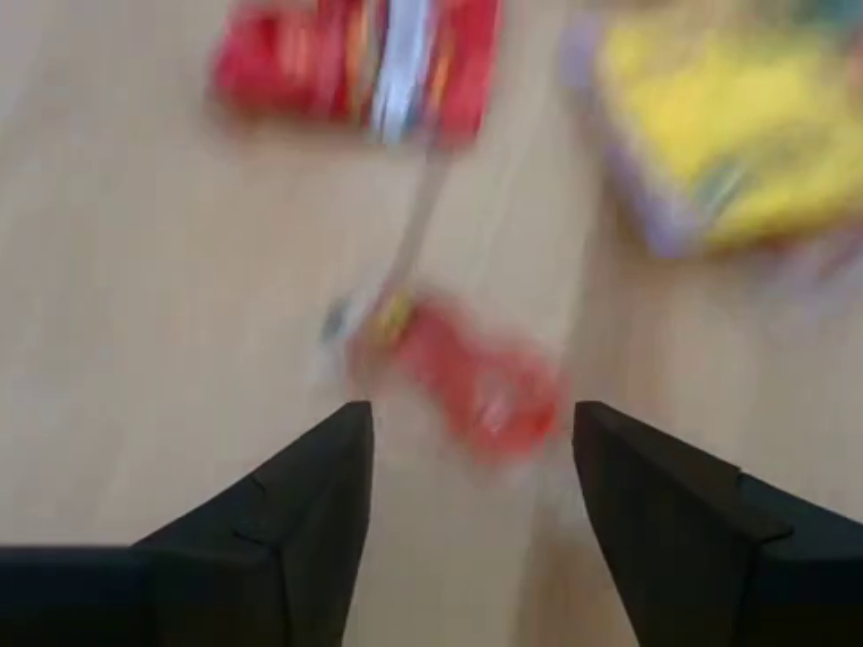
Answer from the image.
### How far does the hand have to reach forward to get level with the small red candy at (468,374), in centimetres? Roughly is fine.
3 centimetres

